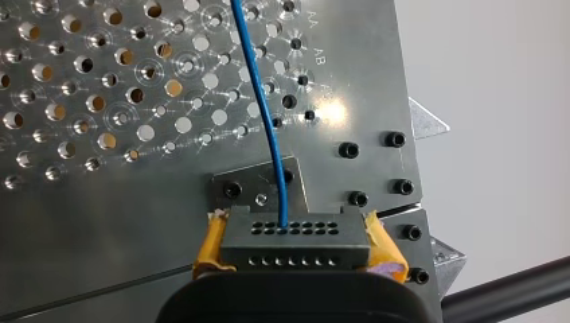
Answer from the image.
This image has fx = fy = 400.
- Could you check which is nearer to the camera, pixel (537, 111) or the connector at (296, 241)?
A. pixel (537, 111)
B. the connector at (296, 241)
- B
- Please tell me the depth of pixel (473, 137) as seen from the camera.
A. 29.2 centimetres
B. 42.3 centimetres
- A
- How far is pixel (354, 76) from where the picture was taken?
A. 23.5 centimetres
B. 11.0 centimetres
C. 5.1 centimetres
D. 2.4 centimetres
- A
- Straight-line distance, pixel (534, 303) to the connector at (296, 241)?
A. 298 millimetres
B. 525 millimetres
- A
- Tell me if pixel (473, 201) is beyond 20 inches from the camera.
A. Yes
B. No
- B
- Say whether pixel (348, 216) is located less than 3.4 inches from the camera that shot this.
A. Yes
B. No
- B
